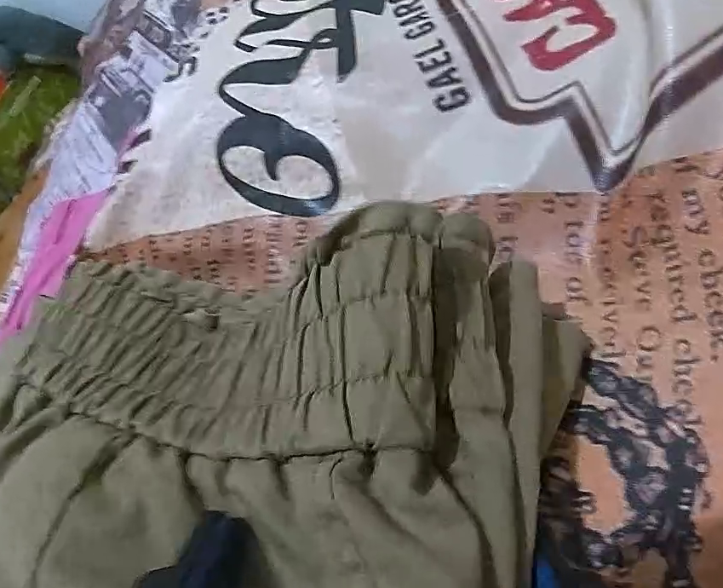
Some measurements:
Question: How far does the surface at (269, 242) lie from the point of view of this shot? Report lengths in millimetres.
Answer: 205

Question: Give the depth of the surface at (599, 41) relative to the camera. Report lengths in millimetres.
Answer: 161

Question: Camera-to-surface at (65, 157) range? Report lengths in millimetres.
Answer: 544

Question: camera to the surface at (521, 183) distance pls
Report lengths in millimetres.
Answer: 169

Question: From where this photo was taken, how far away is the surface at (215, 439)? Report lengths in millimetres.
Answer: 131

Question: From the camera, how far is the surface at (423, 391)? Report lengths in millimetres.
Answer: 113

